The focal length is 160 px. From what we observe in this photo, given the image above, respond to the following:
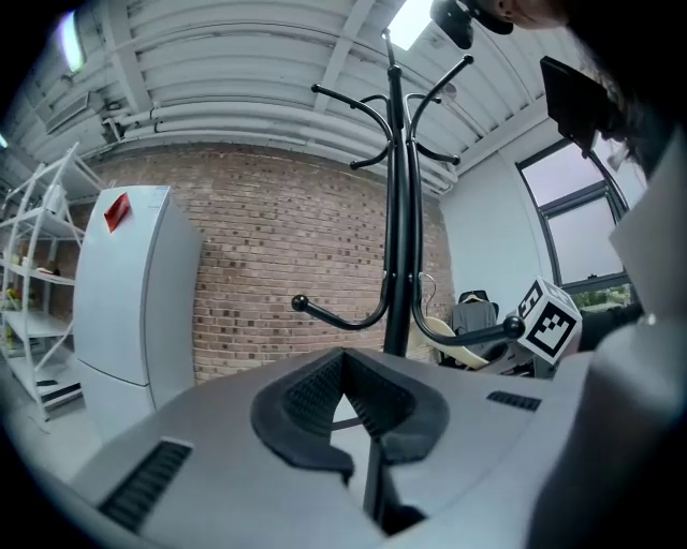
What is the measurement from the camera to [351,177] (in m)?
1.61

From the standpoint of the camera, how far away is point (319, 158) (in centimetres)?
149.9

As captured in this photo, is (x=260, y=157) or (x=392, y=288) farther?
(x=260, y=157)

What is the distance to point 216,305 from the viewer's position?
959 millimetres

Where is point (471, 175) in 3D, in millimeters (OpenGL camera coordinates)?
(1891, 1440, -1783)

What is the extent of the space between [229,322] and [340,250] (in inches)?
40.88

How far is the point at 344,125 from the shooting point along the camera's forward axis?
1147 millimetres

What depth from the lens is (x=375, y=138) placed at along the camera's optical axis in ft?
4.21

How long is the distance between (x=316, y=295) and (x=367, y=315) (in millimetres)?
490

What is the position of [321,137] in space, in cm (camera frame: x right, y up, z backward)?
(-19.1, 122.7, -120.5)

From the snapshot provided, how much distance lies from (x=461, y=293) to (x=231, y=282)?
2.55 m

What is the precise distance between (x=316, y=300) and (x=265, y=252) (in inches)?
21.05

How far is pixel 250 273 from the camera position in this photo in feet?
3.56

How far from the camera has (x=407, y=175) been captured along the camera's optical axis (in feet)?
0.72

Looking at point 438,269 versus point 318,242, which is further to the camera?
point 438,269

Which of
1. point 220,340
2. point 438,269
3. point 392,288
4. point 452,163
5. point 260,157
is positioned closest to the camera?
point 392,288

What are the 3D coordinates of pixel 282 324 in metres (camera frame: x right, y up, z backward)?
(-0.437, -0.375, -1.114)

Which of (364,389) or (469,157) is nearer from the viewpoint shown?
(364,389)

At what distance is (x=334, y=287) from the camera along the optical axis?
51.54 inches

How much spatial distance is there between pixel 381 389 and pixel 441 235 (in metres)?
2.53

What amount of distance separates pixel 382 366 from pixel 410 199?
0.22 m

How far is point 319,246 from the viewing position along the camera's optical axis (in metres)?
1.32

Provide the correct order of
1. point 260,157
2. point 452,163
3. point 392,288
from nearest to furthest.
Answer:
point 392,288 → point 452,163 → point 260,157
